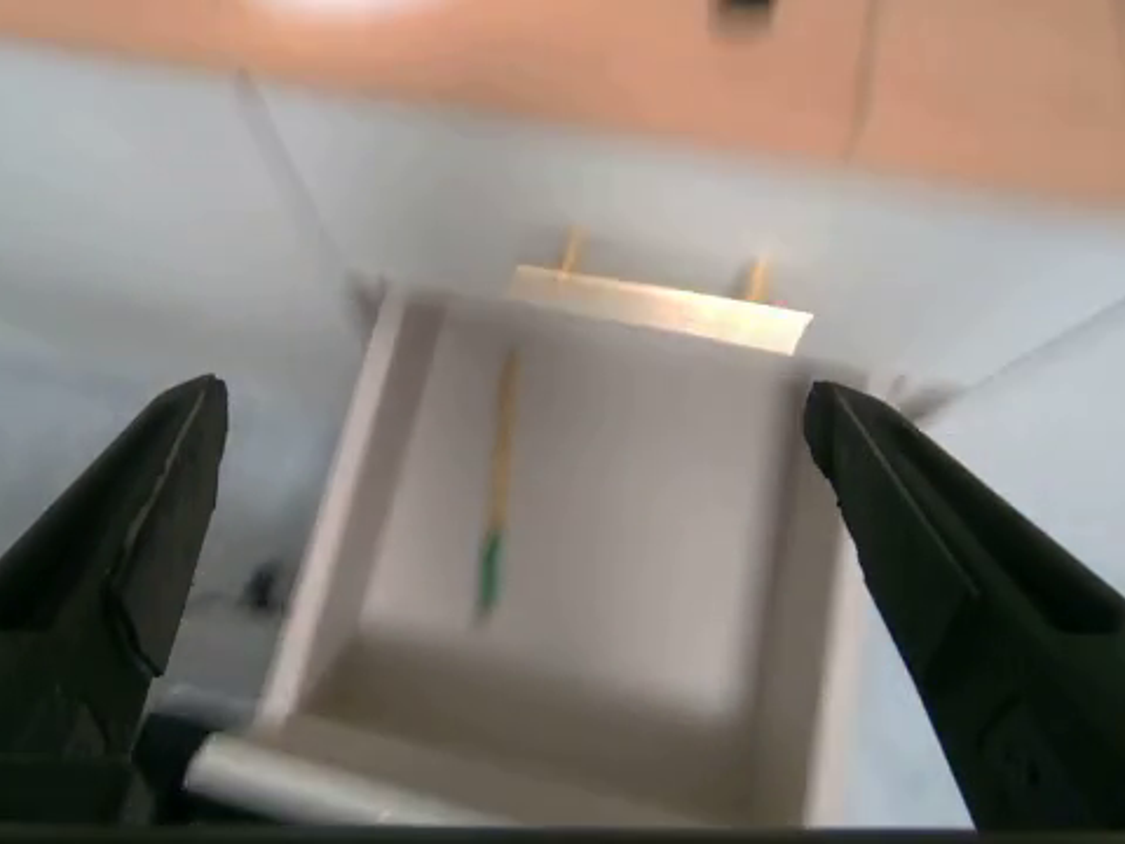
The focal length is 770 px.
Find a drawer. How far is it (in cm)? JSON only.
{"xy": [617, 704], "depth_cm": 59.2}
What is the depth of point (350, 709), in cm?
60.8
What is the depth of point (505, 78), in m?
0.263
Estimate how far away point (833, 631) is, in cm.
47.4
